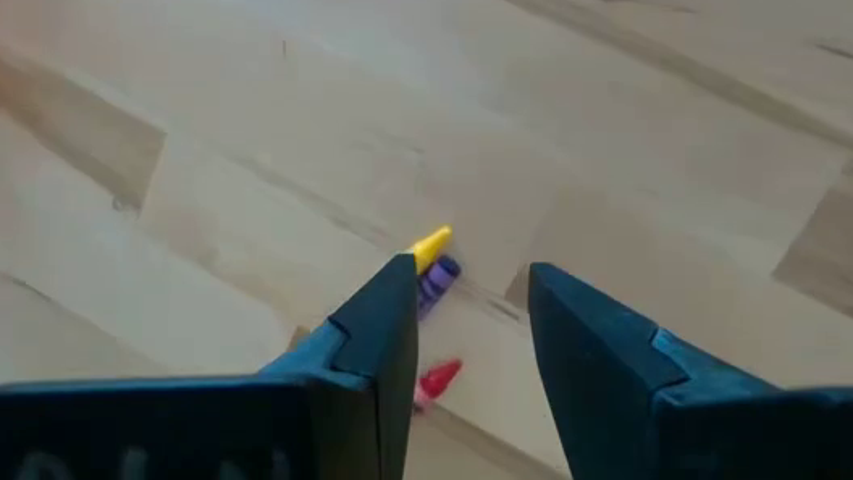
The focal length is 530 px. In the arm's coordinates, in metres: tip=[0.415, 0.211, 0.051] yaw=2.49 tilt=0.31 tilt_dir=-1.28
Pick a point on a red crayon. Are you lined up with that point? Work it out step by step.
Red crayon: at (432, 385)
Spot straight below the gripper: (514, 221)
Error right in the image: about -0.025 m
Error up in the image: about -0.057 m
Image right, in the arm's axes = (cos(yaw), sin(yaw)) = (cos(2.49), sin(2.49)) = (-0.795, 0.606)
Image up, in the arm's axes = (-sin(yaw), cos(yaw)) = (-0.606, -0.795)
Move = error right * image right + error up * image up = -0.025 * (-0.795, 0.606) + (-0.057) * (-0.606, -0.795) = (0.054, 0.030) m
Target = tip + move = (0.415, 0.211) + (0.054, 0.030) = (0.469, 0.241) m
Length of the move = sqrt(0.054^2 + 0.030^2) = 0.062 m
Lined up (within 0.02 m)? 0.062 >= 0.02, so no
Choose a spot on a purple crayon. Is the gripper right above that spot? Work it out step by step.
Purple crayon: at (438, 278)
Spot straight below the gripper: (514, 221)
Error right in the image: about -0.021 m
Error up in the image: about -0.017 m
Image right, in the arm's axes = (cos(yaw), sin(yaw)) = (cos(2.49), sin(2.49)) = (-0.795, 0.606)
Image up, in the arm's axes = (-sin(yaw), cos(yaw)) = (-0.606, -0.795)
Move = error right * image right + error up * image up = -0.021 * (-0.795, 0.606) + (-0.017) * (-0.606, -0.795) = (0.027, 0.001) m
Target = tip + move = (0.415, 0.211) + (0.027, 0.001) = (0.442, 0.212) m
Length of the move = sqrt(0.027^2 + 0.001^2) = 0.027 m
Lined up (within 0.02 m)? 0.027 >= 0.02, so no
